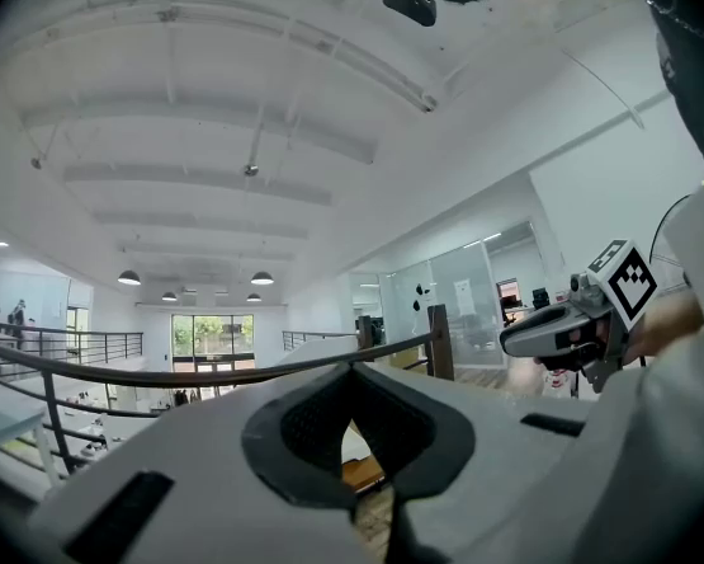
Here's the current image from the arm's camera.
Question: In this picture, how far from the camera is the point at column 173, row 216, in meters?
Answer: Depth: 3.48m.

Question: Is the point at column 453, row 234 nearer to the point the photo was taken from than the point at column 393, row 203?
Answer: no

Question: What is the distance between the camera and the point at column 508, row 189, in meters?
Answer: 1.59m.

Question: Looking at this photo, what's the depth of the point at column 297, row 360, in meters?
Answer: Roughly 2.49m.

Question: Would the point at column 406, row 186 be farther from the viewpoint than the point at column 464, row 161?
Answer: yes

